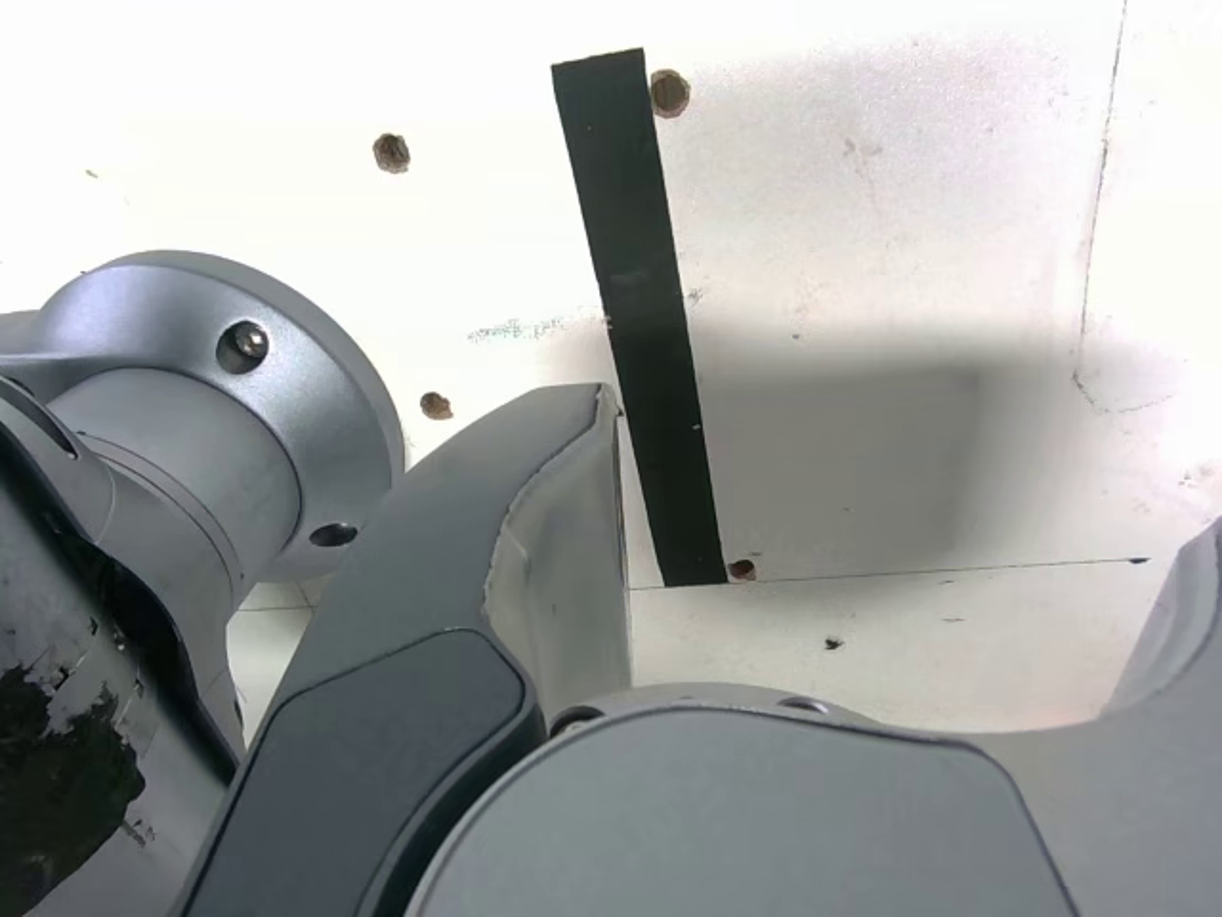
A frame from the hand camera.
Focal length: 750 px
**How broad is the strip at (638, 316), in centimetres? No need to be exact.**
2

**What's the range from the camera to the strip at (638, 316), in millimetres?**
186

